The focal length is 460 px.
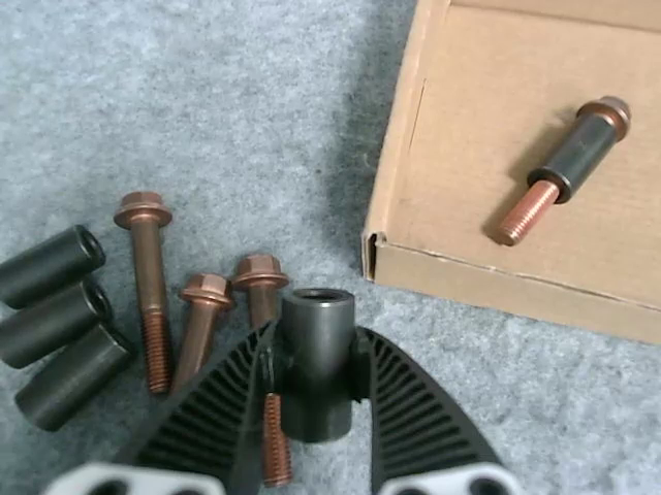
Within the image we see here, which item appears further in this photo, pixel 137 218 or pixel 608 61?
pixel 608 61

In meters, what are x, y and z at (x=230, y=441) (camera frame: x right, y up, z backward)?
(-0.020, -0.034, -0.083)

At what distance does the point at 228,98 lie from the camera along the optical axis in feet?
0.692

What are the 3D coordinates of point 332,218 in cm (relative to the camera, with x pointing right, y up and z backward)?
(-0.4, 1.2, -18.4)

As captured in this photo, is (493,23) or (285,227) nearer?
(285,227)

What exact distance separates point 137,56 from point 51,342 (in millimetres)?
140

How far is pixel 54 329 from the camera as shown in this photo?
157mm

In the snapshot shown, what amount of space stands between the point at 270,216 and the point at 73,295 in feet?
0.242

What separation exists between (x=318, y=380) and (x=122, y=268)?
0.104 metres

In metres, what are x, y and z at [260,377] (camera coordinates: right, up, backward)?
(-0.018, -0.029, -0.104)

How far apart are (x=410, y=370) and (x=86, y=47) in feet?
0.739

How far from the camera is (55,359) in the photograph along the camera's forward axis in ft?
0.498

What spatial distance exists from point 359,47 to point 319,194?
82mm

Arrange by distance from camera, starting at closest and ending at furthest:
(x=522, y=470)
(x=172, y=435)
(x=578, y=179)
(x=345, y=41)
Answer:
1. (x=172, y=435)
2. (x=522, y=470)
3. (x=578, y=179)
4. (x=345, y=41)

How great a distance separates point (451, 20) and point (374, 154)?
0.082 metres

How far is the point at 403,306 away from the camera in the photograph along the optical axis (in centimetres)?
16.8

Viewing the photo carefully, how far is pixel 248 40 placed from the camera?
225mm

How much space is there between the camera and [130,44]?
22.7 cm

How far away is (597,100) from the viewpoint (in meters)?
0.183

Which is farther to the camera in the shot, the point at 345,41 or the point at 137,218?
the point at 345,41

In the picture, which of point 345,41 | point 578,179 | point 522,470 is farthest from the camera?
point 345,41

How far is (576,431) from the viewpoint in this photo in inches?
5.89

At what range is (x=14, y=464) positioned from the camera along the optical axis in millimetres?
151
